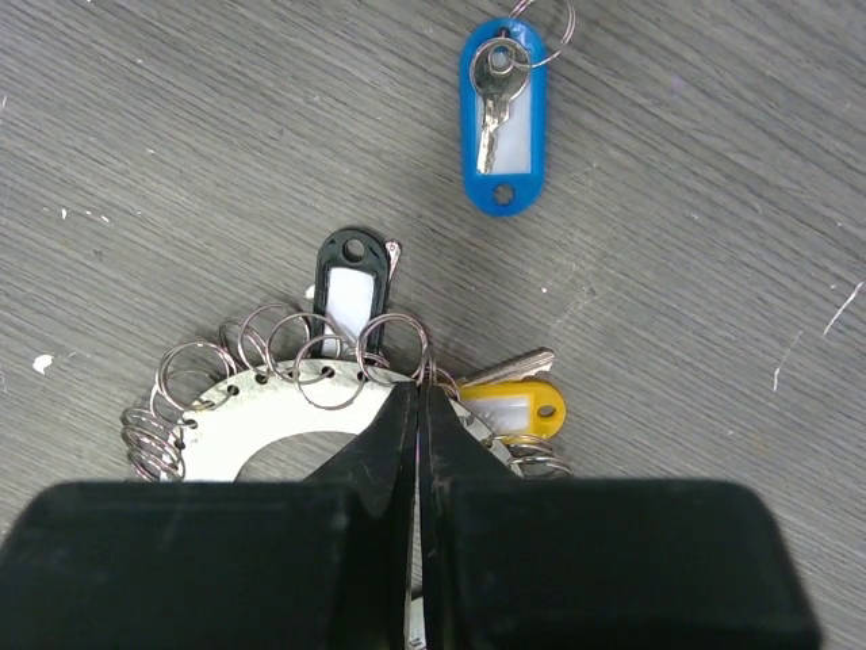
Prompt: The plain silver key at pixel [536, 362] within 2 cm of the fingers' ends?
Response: Nope.

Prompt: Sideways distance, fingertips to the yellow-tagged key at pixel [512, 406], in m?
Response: Right by 0.030 m.

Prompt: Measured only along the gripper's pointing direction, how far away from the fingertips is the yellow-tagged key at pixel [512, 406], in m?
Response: 0.009 m.

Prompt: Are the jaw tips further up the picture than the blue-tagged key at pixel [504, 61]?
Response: Nope.

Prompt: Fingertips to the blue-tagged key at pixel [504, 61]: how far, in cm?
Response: 9.0 cm.

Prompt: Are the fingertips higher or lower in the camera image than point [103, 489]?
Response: Higher.

